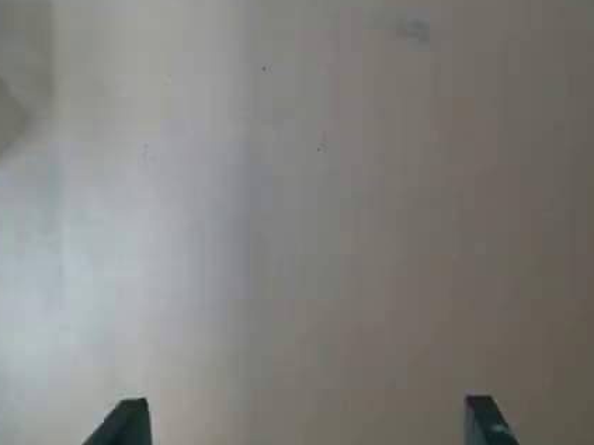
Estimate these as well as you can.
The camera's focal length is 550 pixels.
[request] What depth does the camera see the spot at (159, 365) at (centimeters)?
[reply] 66.1 centimeters
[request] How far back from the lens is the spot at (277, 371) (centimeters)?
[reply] 64.2 centimeters
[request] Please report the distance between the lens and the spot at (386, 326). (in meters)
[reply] 0.613 meters
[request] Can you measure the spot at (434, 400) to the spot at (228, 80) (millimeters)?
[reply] 429 millimeters
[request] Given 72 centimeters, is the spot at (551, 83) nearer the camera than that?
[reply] yes
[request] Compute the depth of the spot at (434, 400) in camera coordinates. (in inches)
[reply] 24.5 inches
